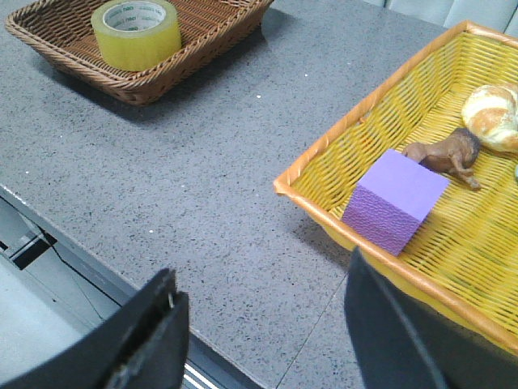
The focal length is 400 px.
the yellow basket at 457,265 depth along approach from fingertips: 218 mm.
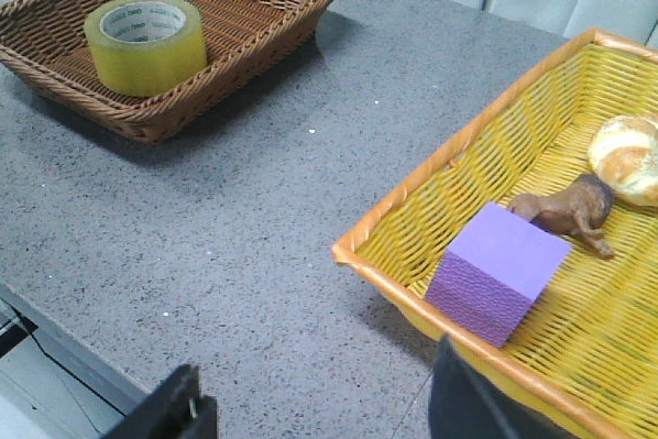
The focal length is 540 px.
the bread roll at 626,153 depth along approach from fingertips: 343 mm.
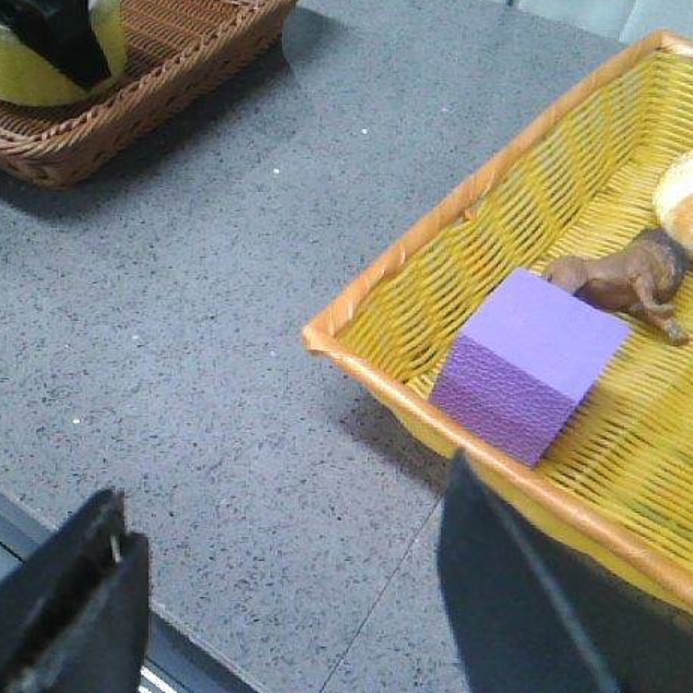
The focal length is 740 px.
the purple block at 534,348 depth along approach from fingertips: 211 mm.
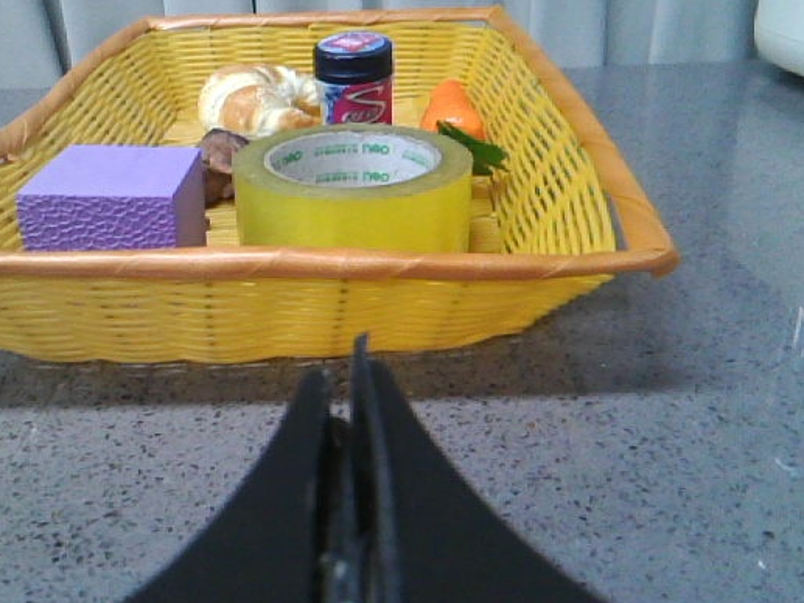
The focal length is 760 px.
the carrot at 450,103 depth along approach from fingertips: 367 mm.
